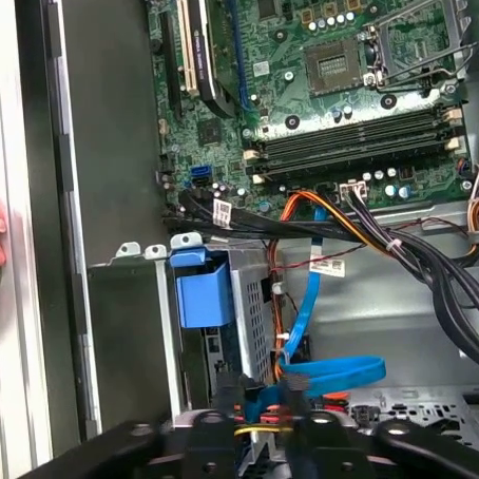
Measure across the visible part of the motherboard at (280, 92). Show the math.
True size: about 25.0 cm
Edges: (156, 97), (461, 85)
Size in the image = sqrt((461 - 156)^2 + (97 - 85)^2) = 305 px
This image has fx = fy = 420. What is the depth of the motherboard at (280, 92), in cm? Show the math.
Distance = focal length * true size / size in the image = 420 * 25.0 / 305 = 34.4 cm
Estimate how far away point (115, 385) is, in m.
0.26
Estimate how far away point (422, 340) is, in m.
0.32
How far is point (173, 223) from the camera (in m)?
0.35
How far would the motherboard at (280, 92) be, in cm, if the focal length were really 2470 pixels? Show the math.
Distance = focal length * true size / size in the image = 2470 * 25.0 / 305 = 202.5 cm
